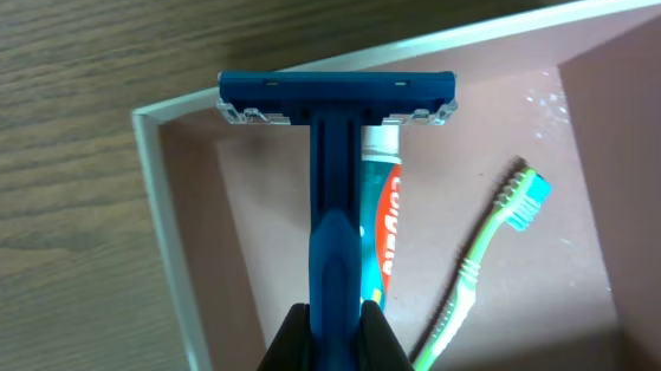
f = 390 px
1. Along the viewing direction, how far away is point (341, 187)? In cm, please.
8.0
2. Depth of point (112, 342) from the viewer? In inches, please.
7.8
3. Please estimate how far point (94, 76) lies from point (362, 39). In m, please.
0.142
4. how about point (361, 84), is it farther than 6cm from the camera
yes
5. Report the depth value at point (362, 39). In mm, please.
205
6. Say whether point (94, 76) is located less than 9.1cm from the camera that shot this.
no
